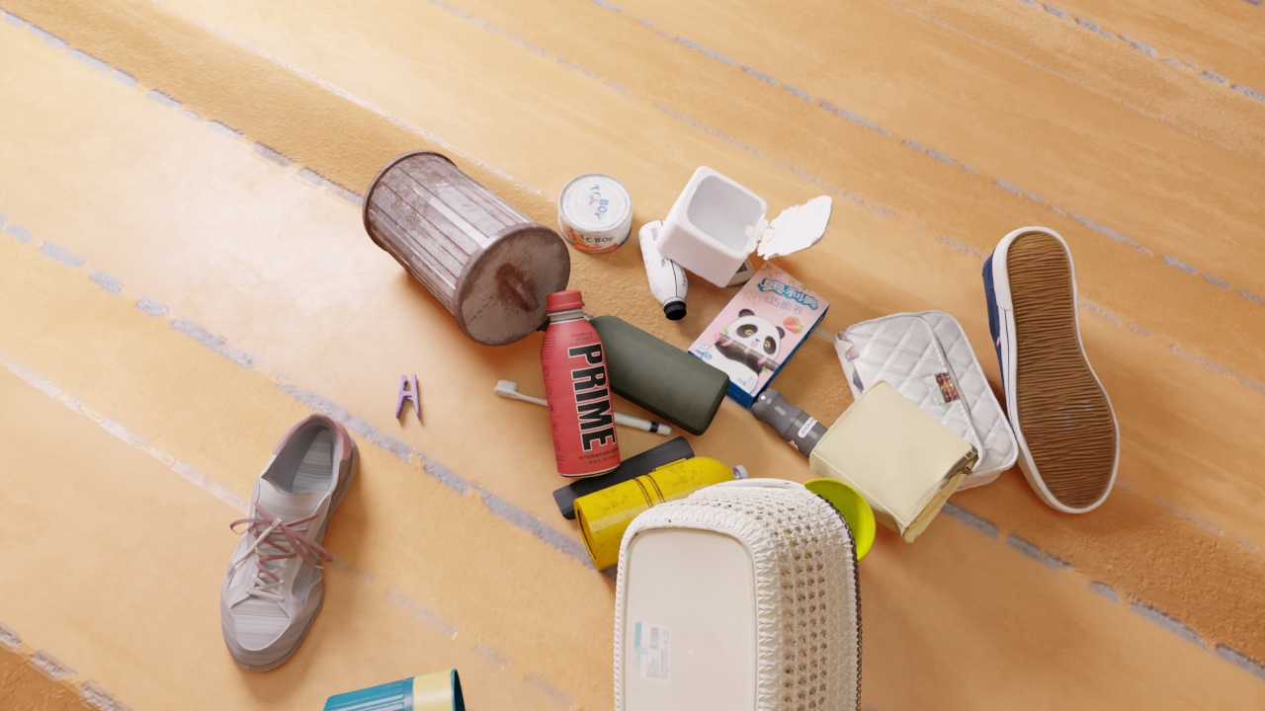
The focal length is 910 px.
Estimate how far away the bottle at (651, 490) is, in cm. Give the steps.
Edges: (581, 536), (746, 472)
Real size: about 16.8 cm
Size in pixels = sqrt((746 - 581)^2 + (536 - 472)^2) = 177 px
Distance from the camera = focal length * real size / size in pixels = 910 * 16.8 / 177 = 86.4 cm
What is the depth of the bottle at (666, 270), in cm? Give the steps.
Edges: (649, 222), (679, 320)
Real size: about 11.3 cm
Size in pixels = sqrt((679 - 649)^2 + (320 - 222)^2) = 102 px
Distance from the camera = focal length * real size / size in pixels = 910 * 11.3 / 102 = 100.8 cm
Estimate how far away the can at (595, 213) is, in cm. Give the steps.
Edges: (595, 173), (595, 253)
Real size: about 9.0 cm
Size in pixels = 253 - 173 = 80 px
Distance from the camera = focal length * real size / size in pixels = 910 * 9.0 / 80 = 102.4 cm
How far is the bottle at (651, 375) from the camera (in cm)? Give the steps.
Edges: (590, 322), (726, 396)
Real size: about 15.8 cm
Size in pixels = sqrt((726 - 590)^2 + (396 - 322)^2) = 155 px
Distance from the camera = focal length * real size / size in pixels = 910 * 15.8 / 155 = 92.8 cm
